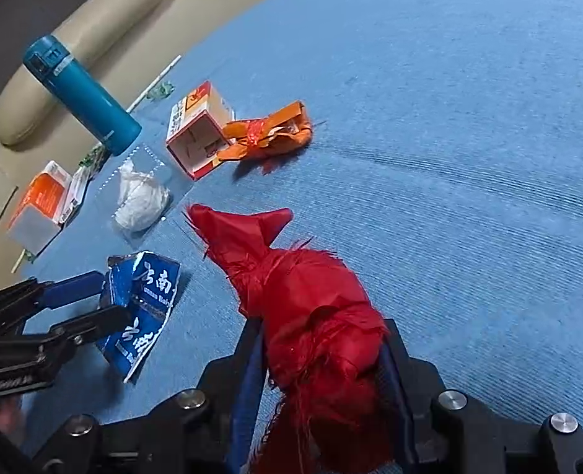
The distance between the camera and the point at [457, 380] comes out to 12.5 cm.
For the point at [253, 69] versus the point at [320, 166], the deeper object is the point at [253, 69].
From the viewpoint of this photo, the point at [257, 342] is 10.5 cm away.
